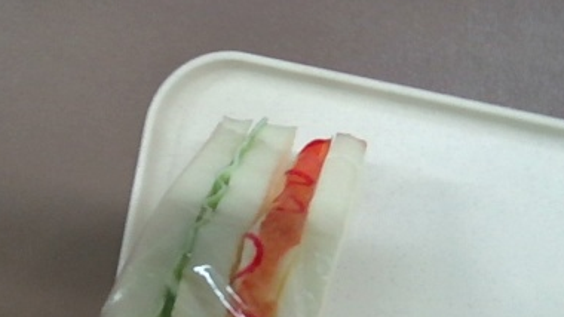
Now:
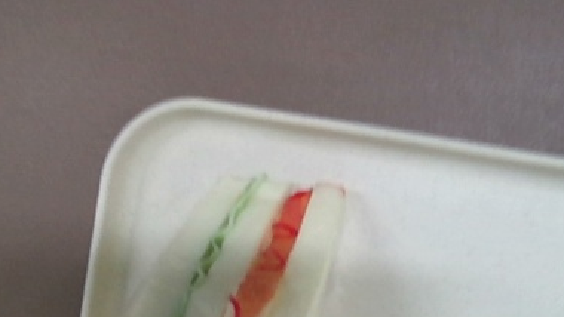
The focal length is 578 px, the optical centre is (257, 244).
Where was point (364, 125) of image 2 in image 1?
[388, 83]
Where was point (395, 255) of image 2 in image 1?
[410, 201]
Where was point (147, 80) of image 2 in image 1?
[189, 32]
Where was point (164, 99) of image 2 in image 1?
[204, 51]
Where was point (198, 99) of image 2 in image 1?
[236, 52]
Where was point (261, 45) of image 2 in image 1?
[298, 4]
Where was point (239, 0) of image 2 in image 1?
out of view
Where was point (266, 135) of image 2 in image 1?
[298, 88]
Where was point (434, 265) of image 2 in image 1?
[444, 212]
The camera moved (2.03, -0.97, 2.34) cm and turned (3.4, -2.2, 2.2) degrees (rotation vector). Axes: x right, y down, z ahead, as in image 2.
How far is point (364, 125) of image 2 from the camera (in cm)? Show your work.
In image 1: (388, 83)
Lens distortion: small
With the camera's turn undone = (388, 83) rotated by (-3.4, 2.2, -2.2) degrees = (404, 113)
Shift in x = 404 − 364 = 40 px
Pixels from centre = 404 − 257 = 147 px
Depth = (focal length × move right − pixels from centre × move ahead) / shift = (578 × 2.03 − 147 × 2.34) / 40 = (1173.34 − 343.98) / 40 = 829.36 / 40 = 20.7 cm
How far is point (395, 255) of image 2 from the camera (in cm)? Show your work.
In image 1: (410, 201)
Lens distortion: small
With the camera's turn undone = (410, 201) rotated by (-3.4, 2.2, -2.2) degrees = (432, 229)
Shift in x = 432 − 395 = 37 px
Pixels from centre = 432 − 257 = 175 px
Depth = (focal length × move right − pixels from centre × move ahead) / shift = (578 × 2.03 − 175 × 2.34) / 37 = (1173.34 − 409.5) / 37 = 763.84 / 37 = 20.6 cm
